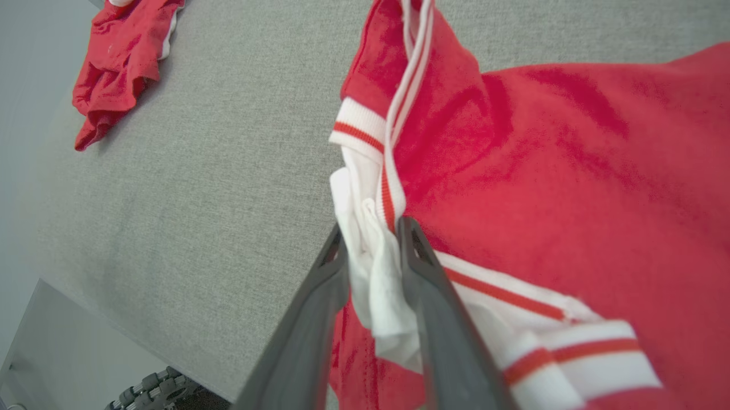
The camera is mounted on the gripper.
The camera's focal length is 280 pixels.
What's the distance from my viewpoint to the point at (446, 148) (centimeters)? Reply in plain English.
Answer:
13.2 cm or so.
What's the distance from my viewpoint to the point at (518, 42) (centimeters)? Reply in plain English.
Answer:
15.3 cm or so.
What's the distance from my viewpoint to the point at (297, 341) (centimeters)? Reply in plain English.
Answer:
6.1 cm or so.
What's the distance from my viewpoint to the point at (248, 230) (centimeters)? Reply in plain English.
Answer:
18.4 cm or so.
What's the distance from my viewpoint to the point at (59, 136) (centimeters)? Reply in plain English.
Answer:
35.2 cm or so.
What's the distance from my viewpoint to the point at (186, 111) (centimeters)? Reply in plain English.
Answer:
24.3 cm or so.
